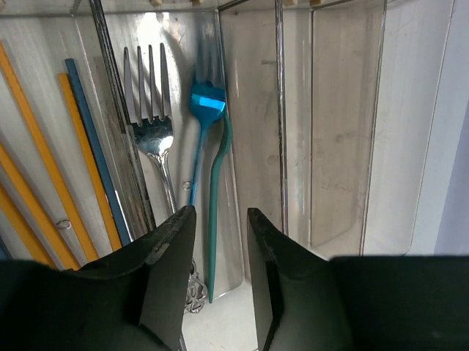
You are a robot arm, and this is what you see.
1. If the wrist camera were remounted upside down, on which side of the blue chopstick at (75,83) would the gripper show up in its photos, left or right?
Left.
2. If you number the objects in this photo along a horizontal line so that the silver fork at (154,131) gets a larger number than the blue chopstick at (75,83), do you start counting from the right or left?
Left.
